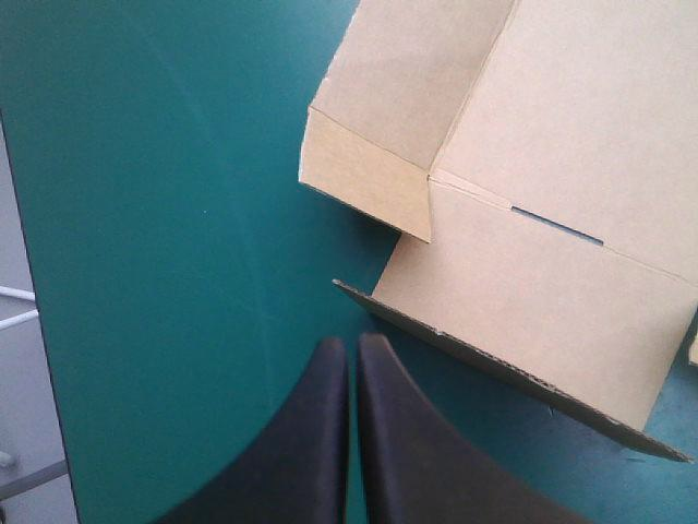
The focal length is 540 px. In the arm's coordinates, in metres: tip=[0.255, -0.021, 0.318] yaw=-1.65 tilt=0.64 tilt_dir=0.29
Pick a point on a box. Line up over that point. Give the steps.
Box: pixel (519, 135)
Spot straight below the gripper: (448, 363)
Offset right in the picture ≈ 0.058 m
Offset up in the picture ≈ 0.149 m
Picture right, in the arm's axes = (cos(yaw), sin(yaw)) = (cos(-1.65), sin(-1.65)) = (-0.079, -0.997)
Picture up, in the arm's axes = (-sin(yaw), cos(yaw)) = (0.997, -0.079)
Move = offset right × picture right + offset up × picture up = 0.058 × (-0.079, -0.997) + 0.149 × (0.997, -0.079) = (0.144, -0.070) m
New position = tip + move = (0.255, -0.021) + (0.144, -0.070) = (0.399, -0.091) m
Length of the move = √(0.144² + (-0.070)²) = 0.160 m
Lined up already (within 0.02 m)? 0.160 ≥ 0.02, so no
